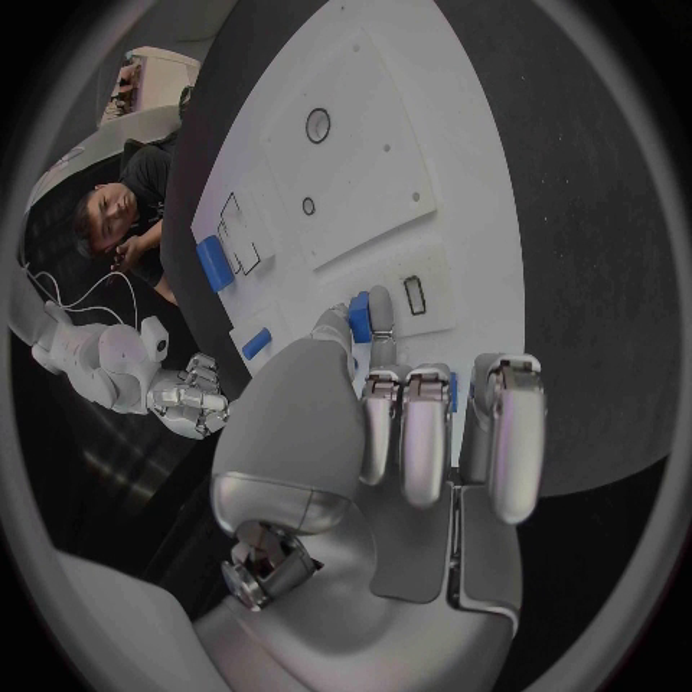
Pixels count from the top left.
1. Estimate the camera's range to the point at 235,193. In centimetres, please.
15.7
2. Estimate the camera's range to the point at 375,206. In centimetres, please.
11.8
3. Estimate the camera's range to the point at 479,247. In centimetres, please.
10.3
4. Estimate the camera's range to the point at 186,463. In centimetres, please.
82.0
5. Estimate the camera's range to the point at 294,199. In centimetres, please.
14.3
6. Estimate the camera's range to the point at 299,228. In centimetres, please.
15.5
